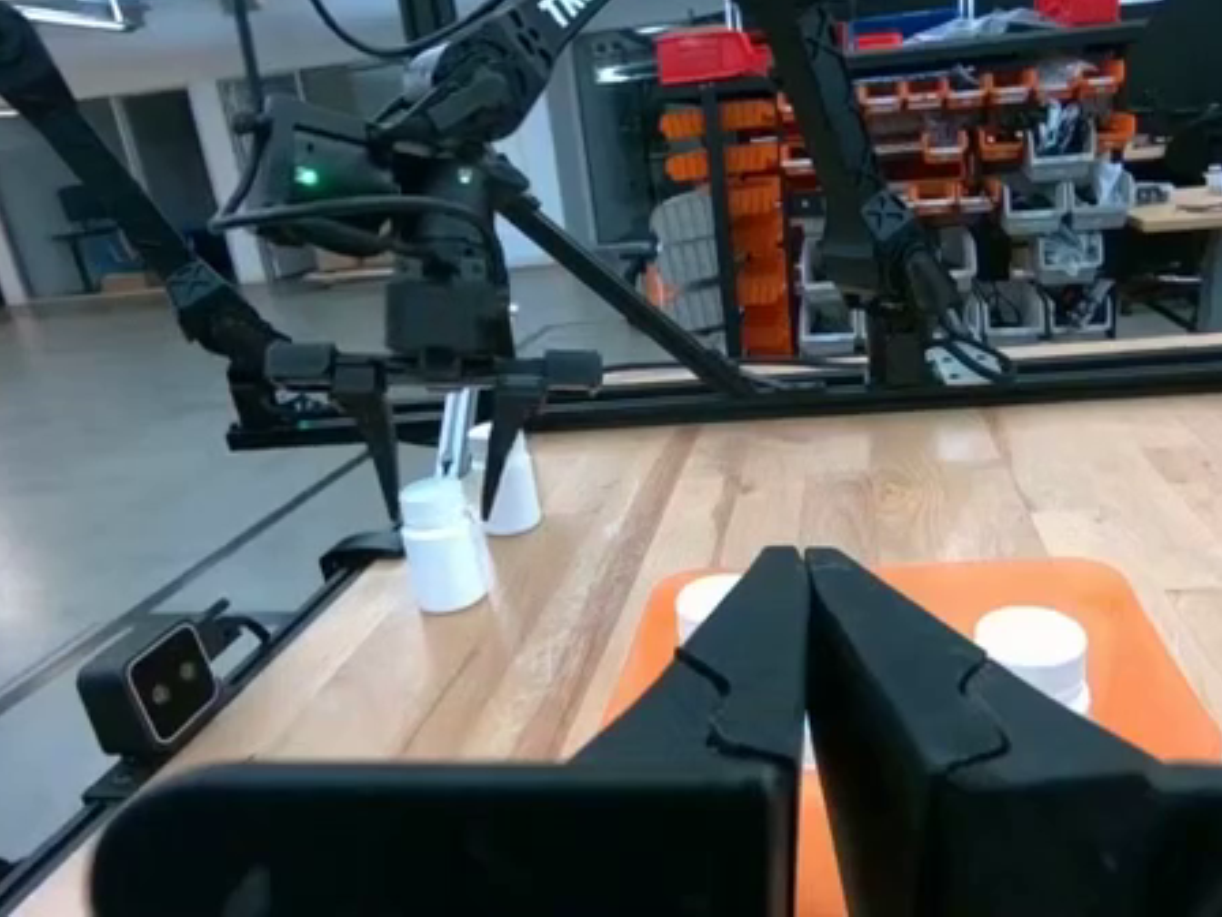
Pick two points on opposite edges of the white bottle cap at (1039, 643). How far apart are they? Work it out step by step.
True span ≈ 3.7 cm
Edges: (991, 612), (1085, 673)
Span in the image = √((1085 - 991)² + (673 - 612)²) = 112 px
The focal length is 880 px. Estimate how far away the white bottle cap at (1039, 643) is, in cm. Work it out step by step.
Distance = focal length · true span / span in the image = 880 · 3.7 / 112 = 29.1 cm
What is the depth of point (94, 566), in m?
2.55
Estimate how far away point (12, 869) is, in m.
0.35
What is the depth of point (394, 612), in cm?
51.1
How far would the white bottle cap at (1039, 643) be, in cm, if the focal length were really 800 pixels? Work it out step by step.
Distance = focal length · true span / span in the image = 800 · 3.7 / 112 = 26.4 cm
